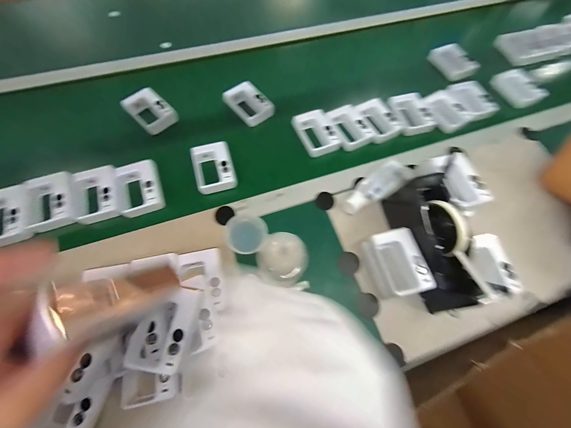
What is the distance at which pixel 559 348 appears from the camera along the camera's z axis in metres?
0.624

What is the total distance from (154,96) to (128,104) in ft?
0.194

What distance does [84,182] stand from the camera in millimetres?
440

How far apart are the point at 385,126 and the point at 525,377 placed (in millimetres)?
803

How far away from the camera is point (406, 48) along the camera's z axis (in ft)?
2.060

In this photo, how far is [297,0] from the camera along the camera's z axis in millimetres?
1177

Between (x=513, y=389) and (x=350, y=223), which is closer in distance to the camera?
(x=350, y=223)

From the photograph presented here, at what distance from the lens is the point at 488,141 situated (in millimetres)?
587

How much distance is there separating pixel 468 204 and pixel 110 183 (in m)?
0.607

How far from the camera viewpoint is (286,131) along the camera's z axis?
0.562 metres

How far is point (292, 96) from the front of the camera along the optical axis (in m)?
0.551

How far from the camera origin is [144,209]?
1.375ft

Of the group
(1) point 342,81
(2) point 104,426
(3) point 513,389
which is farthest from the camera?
(3) point 513,389

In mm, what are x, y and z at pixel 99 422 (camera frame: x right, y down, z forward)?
(-239, 269, 309)

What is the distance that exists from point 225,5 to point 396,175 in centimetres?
111.5

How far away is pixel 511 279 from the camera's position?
384 mm

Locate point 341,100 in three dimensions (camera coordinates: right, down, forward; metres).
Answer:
(0.145, -0.291, 0.616)

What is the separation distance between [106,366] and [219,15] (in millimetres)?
1301

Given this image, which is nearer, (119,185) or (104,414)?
(104,414)

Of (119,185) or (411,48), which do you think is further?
(411,48)

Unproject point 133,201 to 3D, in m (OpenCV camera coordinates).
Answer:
(-0.287, -0.023, 0.455)

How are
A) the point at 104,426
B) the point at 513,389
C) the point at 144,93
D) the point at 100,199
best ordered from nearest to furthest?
the point at 104,426
the point at 100,199
the point at 144,93
the point at 513,389

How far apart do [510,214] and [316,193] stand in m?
0.397
